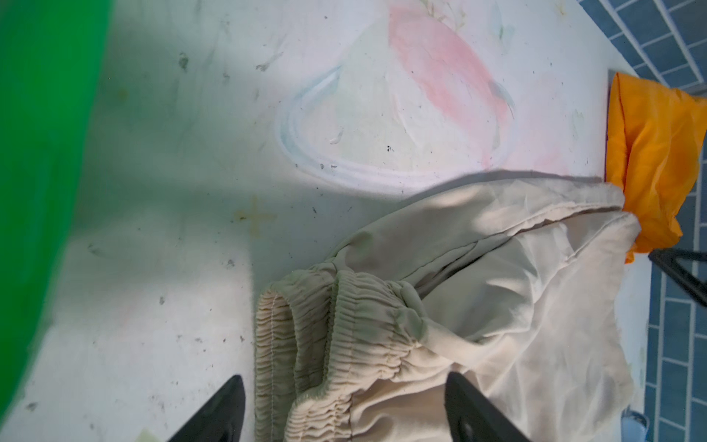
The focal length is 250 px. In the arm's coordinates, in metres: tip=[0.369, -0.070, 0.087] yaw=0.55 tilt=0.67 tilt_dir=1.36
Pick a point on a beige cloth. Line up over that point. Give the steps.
Beige cloth: at (477, 283)
Spot straight below the gripper: (304, 344)
Gap right in the image ≈ 0.137 m
Gap up in the image ≈ 0.019 m
Image right, in the arm's axes = (cos(yaw), sin(yaw)) = (cos(0.55), sin(0.55)) = (0.853, 0.523)
Image up, in the arm's axes = (-sin(yaw), cos(yaw)) = (-0.523, 0.853)
Move = gap right · image right + gap up · image up = 0.137 · (0.853, 0.523) + 0.019 · (-0.523, 0.853) = (0.107, 0.088) m
Goal = tip + move = (0.369, -0.070) + (0.107, 0.088) = (0.476, 0.018) m
Distance to move = √(0.107² + 0.088²) = 0.139 m
Lined up before the move (within 0.02 m)? 0.139 ≥ 0.02, so no
